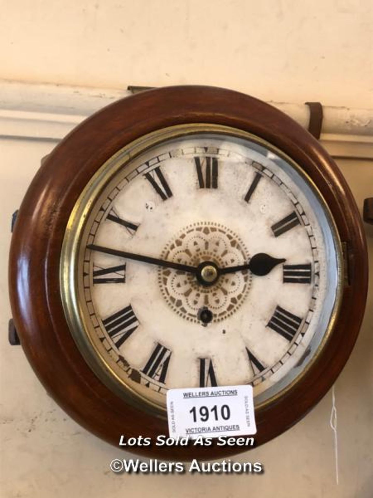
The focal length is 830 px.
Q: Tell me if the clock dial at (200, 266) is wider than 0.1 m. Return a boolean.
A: true
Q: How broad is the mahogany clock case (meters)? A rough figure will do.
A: about 0.28 m
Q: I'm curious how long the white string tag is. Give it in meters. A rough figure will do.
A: about 0.10 m
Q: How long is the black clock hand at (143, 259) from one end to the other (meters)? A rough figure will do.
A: about 0.09 m
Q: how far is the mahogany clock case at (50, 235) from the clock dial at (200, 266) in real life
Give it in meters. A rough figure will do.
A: about 0.12 m
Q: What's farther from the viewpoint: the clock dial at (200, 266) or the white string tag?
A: the white string tag
